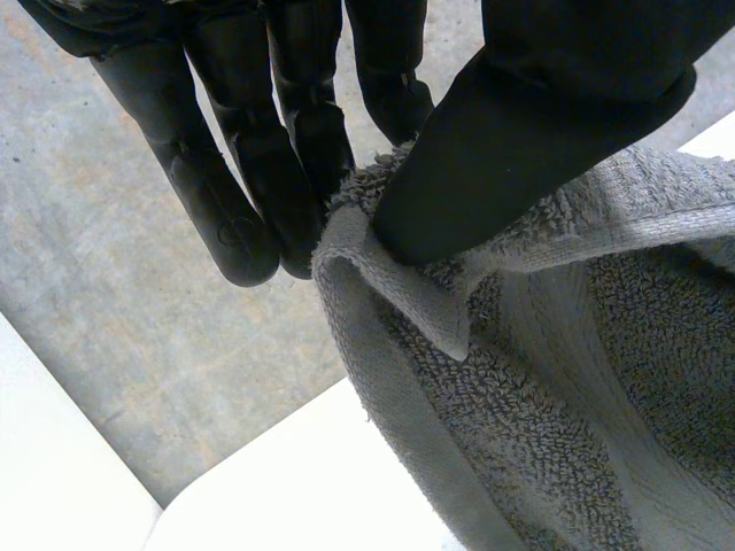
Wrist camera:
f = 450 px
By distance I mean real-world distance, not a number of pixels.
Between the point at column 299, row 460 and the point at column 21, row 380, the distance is 334 mm.
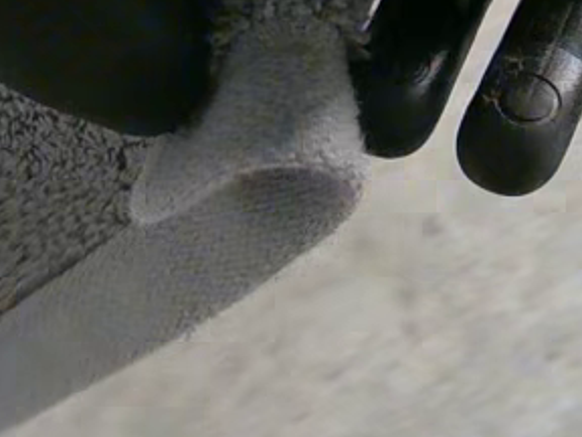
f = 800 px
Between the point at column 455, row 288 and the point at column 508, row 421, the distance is 107 mm.
